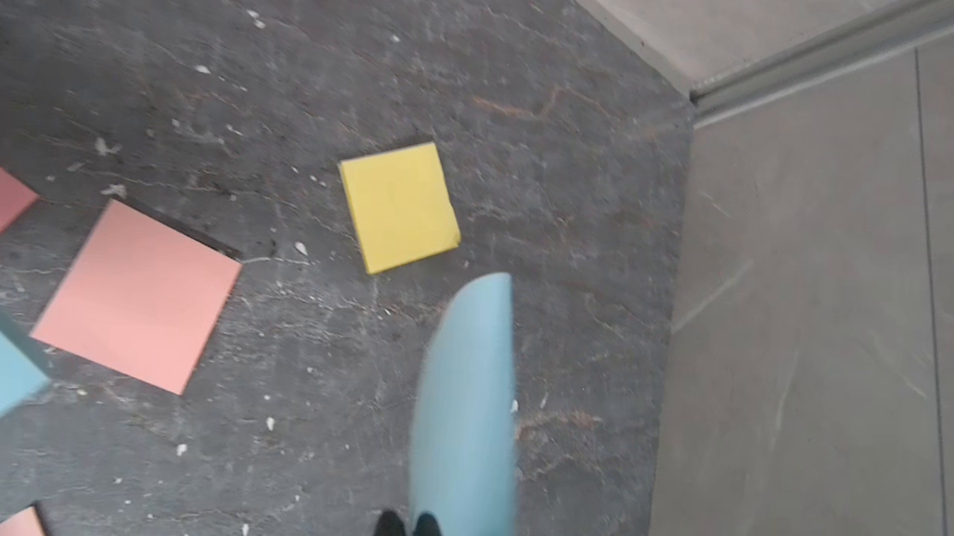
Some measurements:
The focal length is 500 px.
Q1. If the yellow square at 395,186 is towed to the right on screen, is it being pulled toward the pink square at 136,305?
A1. no

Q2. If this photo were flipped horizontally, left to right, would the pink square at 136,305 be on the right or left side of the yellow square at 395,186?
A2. right

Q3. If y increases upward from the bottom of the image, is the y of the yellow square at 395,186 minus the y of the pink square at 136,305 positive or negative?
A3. positive

